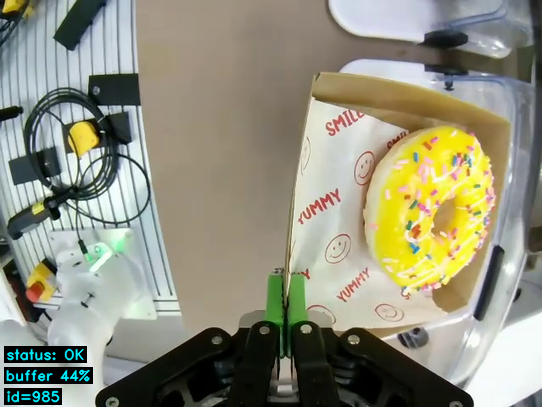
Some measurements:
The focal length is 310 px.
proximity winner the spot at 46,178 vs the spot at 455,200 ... the spot at 455,200
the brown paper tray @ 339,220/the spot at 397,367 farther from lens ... the brown paper tray @ 339,220
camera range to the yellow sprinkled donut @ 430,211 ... 0.14m
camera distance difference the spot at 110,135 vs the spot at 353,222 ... 0.35m
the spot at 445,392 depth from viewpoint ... 0.07m
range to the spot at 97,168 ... 0.54m
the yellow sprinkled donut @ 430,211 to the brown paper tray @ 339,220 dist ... 0.05m
